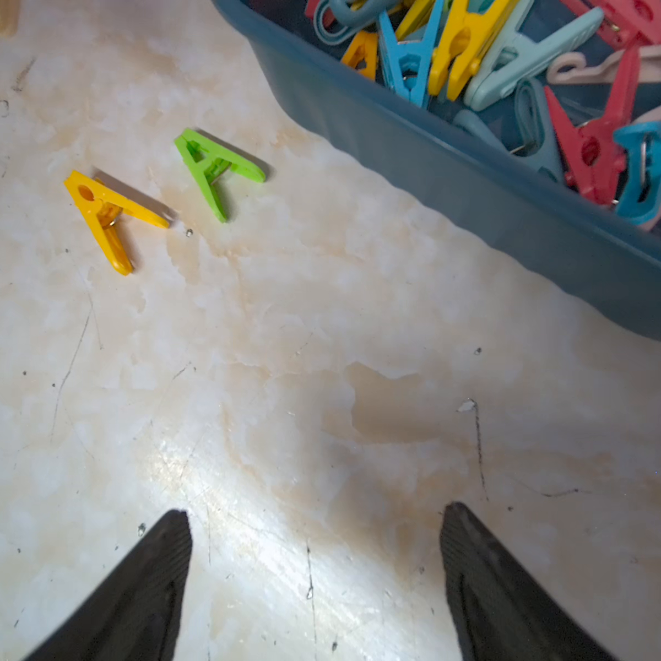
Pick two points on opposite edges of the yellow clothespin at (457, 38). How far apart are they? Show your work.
True size ≈ 1.9 cm
Opposite edges: (442, 30), (485, 54)
Apparent size = √((485 − 442)² + (54 − 30)²) = 49 px
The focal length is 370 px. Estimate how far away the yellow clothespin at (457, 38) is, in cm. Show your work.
Depth = focal length × true size ÷ apparent size = 370 × 1.9 ÷ 49 = 14.3 cm
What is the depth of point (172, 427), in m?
0.17
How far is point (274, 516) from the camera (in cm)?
15.2
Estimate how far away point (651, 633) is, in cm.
12.8
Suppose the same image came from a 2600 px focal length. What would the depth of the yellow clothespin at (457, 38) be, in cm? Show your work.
Depth = focal length × true size ÷ apparent size = 2600 × 1.9 ÷ 49 = 100.8 cm
